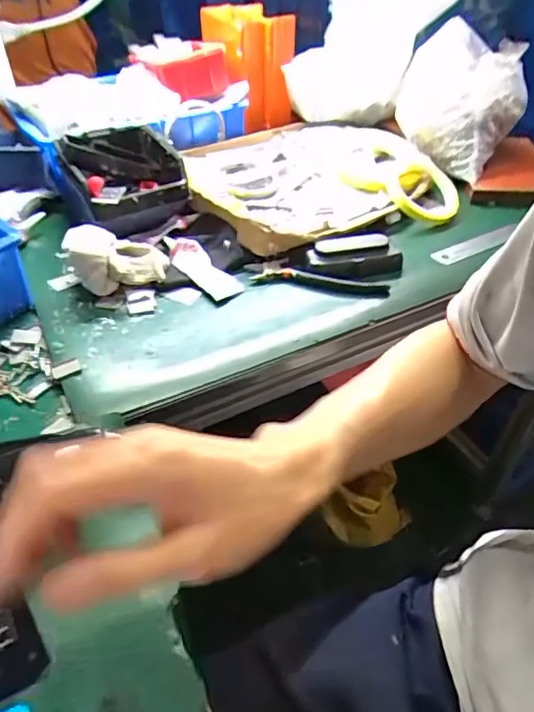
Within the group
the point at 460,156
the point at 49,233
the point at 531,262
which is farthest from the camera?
the point at 460,156

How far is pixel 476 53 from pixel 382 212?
28.1cm

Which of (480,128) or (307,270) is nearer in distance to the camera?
(307,270)

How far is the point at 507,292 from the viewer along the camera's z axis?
0.353m

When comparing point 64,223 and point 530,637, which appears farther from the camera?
point 64,223

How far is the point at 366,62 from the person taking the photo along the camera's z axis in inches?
33.70

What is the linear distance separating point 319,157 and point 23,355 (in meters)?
0.481

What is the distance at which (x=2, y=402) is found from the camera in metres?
0.442

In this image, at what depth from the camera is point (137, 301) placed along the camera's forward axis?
53.6cm

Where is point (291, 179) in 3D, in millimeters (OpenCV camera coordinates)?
(32, -228, 693)

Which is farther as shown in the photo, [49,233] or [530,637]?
[49,233]

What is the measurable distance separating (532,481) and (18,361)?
40.31 inches

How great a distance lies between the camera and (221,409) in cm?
49.3

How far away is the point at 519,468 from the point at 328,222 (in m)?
0.759

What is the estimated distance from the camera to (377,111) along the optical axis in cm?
81.4

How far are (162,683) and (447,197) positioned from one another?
0.605 m

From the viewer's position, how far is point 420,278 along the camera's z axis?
567mm

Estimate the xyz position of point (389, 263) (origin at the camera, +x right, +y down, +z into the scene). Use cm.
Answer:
(13.1, -9.9, 57.3)

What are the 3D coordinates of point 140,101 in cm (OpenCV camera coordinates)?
(-15.6, -31.3, 66.3)

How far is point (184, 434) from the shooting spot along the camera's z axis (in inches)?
10.34

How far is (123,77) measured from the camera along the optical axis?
699 mm

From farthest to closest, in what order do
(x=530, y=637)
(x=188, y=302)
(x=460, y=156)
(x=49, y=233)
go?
1. (x=460, y=156)
2. (x=49, y=233)
3. (x=188, y=302)
4. (x=530, y=637)

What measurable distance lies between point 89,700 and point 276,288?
39.0cm
